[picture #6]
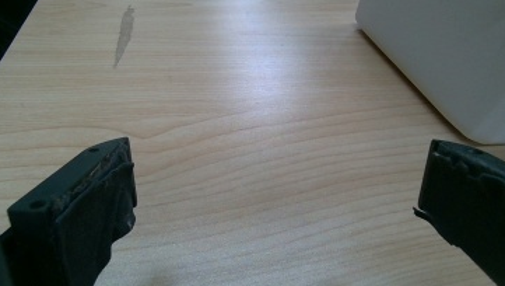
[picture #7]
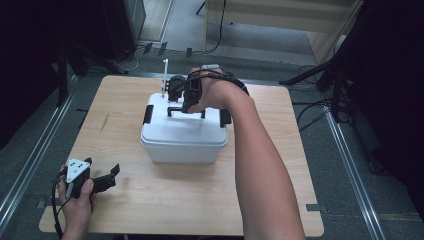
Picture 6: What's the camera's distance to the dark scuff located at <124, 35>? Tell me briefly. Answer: The depth is 222 mm.
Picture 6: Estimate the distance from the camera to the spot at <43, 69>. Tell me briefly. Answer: Maybe 187 mm.
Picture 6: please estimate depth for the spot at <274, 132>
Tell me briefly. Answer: Approximately 167 mm.
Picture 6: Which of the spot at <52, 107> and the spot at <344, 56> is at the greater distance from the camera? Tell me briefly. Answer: The spot at <344, 56> is further away.
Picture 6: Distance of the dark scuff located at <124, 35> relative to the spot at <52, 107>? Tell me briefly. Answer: Estimated: 84 mm.
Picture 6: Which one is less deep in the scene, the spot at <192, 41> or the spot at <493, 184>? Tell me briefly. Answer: The spot at <493, 184> sits closer.
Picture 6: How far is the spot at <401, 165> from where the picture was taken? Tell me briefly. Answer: 159 mm.
